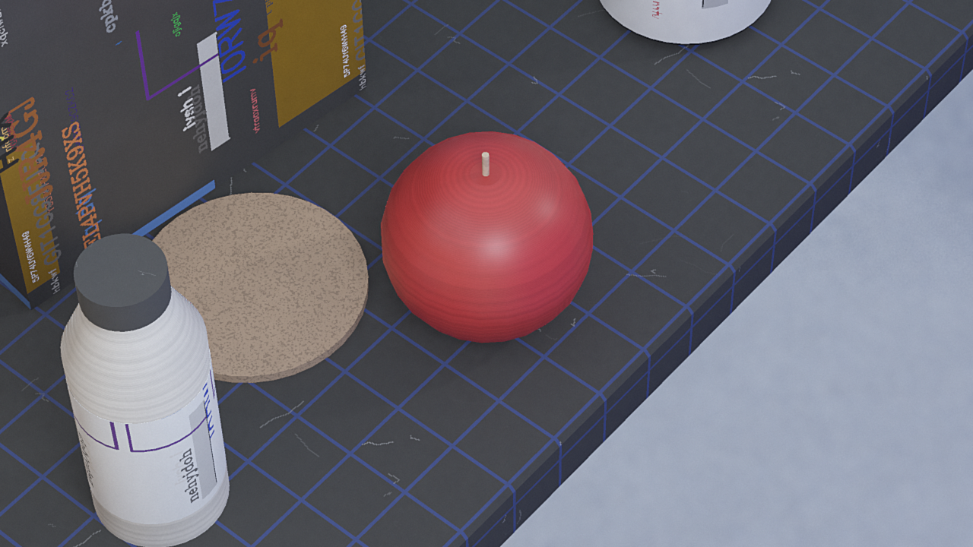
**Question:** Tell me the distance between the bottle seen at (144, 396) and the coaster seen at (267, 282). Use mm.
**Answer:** 144

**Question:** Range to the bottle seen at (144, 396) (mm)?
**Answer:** 907

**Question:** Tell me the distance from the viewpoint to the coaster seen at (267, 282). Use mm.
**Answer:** 1043

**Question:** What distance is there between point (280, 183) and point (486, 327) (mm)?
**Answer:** 128

